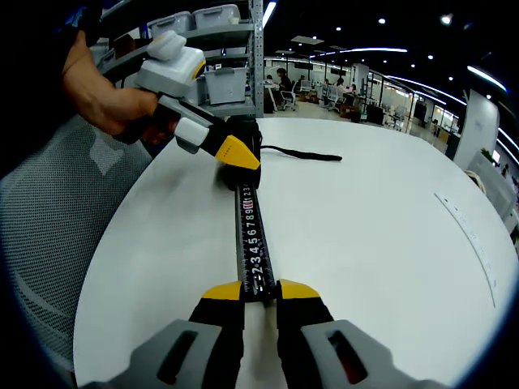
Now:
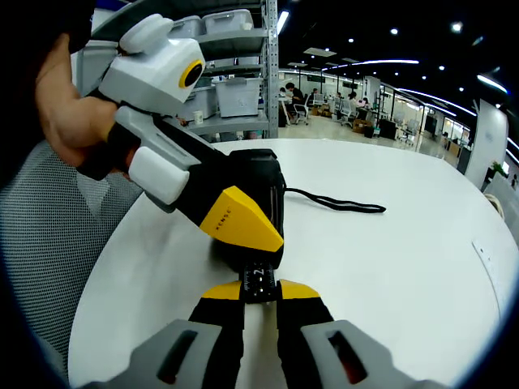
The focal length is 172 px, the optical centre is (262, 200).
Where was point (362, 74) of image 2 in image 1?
[351, 61]
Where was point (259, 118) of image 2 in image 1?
[246, 104]
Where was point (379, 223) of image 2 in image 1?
[335, 167]
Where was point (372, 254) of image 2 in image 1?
[326, 182]
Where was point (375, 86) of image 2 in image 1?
[363, 73]
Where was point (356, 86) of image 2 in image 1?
[344, 73]
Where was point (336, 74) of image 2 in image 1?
[324, 61]
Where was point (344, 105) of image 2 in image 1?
[331, 91]
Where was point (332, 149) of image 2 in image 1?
[307, 124]
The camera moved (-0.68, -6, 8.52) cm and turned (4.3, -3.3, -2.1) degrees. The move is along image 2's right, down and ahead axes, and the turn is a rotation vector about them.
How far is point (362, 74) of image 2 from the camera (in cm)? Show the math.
Match in image 1: (351, 61)
Lens distortion: too large to triangulate
Depth by eye ≈ 414.0 cm
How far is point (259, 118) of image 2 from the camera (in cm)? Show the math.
Match in image 1: (246, 104)
Lens distortion: too large to triangulate
Depth by eye ≈ 92.8 cm
